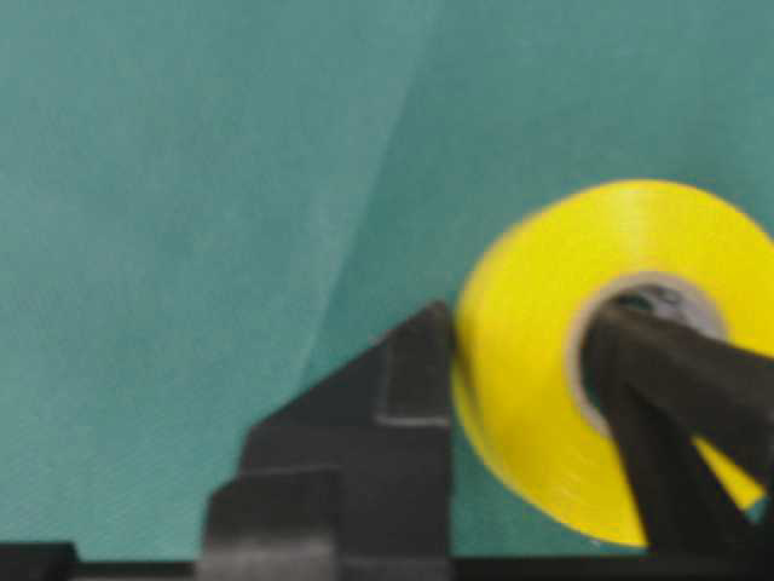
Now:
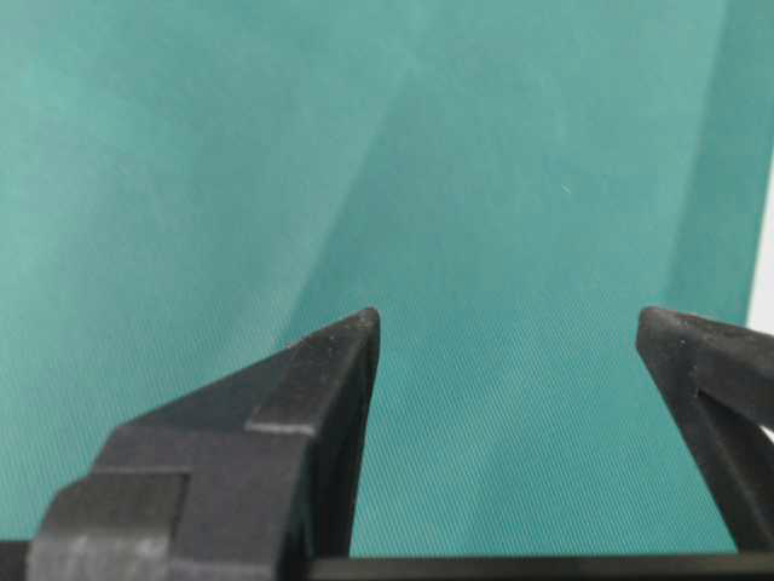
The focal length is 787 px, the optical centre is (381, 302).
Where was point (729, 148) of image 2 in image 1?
out of view
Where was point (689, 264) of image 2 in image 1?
out of view
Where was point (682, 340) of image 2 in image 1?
on the gripper
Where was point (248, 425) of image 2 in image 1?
on the gripper
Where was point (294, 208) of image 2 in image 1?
out of view
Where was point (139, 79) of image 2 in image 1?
out of view
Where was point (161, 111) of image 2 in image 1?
out of view
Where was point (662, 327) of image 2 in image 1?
moved
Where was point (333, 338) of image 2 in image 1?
on the gripper
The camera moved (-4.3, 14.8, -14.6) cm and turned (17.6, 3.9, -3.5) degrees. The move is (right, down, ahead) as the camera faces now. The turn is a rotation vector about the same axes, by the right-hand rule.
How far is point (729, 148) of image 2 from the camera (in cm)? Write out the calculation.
Match in image 1: out of view, so can't triangulate
Depth by eye ≈ 32.9 cm
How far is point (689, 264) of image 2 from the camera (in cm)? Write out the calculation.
Match in image 1: out of view, so can't triangulate
Depth by eye ≈ 30.4 cm
